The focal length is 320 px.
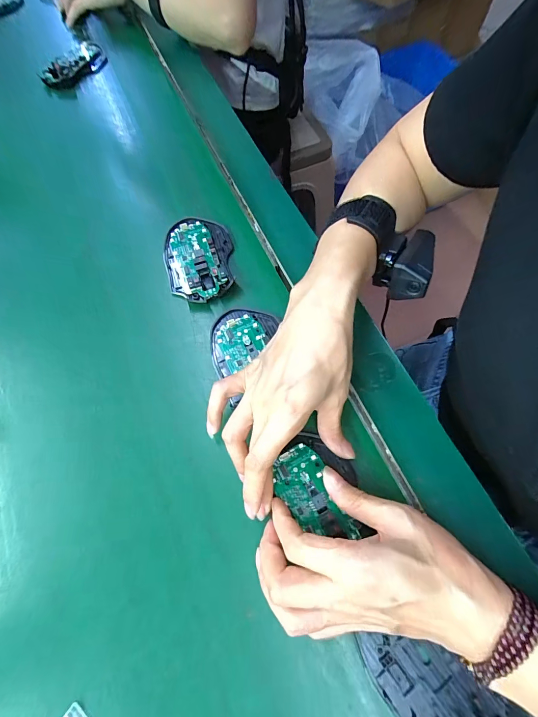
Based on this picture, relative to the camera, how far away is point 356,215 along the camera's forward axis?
0.257 m

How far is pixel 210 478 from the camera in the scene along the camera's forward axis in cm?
27.7

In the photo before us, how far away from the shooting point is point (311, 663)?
22.5cm

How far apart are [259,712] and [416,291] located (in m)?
0.323

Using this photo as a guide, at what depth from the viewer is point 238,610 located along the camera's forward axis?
0.240m

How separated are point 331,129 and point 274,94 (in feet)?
1.034

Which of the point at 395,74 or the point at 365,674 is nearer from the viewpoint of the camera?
the point at 365,674

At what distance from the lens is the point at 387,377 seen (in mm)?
294

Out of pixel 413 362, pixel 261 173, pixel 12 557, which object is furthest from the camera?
pixel 413 362

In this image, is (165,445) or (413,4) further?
(413,4)

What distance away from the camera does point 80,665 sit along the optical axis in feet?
0.755

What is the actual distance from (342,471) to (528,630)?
0.437 ft

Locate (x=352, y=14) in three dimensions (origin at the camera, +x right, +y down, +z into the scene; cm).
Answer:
(37.8, -156.2, 146.1)

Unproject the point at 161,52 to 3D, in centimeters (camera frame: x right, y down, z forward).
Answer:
(-16.9, -47.9, 50.5)

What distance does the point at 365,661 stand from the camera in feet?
0.730

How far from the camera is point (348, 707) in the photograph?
215 millimetres

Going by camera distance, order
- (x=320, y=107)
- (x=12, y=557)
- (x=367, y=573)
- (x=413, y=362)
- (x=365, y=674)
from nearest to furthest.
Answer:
1. (x=367, y=573)
2. (x=365, y=674)
3. (x=12, y=557)
4. (x=413, y=362)
5. (x=320, y=107)

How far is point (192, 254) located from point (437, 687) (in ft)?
1.323

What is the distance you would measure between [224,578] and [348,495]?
0.382ft

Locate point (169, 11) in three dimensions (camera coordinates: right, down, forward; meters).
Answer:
(-0.156, -0.545, 0.506)

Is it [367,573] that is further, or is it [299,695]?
[299,695]

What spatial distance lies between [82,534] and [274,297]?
26.7 cm

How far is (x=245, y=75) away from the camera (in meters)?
0.688
